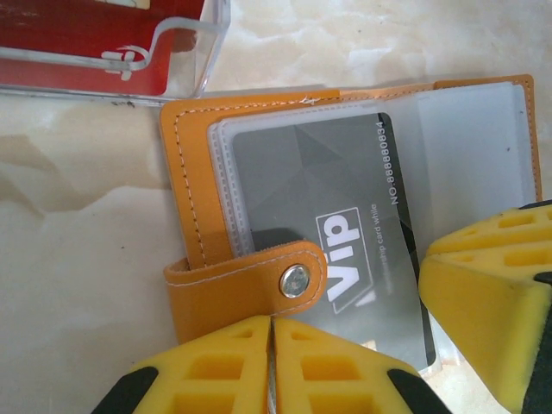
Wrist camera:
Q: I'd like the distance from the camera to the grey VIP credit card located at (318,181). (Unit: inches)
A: 4 inches
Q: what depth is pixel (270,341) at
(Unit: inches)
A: 3 inches
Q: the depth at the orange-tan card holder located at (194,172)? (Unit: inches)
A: 4 inches
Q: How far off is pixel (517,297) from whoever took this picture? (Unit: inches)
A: 3 inches
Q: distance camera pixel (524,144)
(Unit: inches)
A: 5 inches
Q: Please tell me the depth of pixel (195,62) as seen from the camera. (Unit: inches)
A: 4 inches
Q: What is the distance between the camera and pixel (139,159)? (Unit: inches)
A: 4 inches
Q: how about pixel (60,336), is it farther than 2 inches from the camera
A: Yes
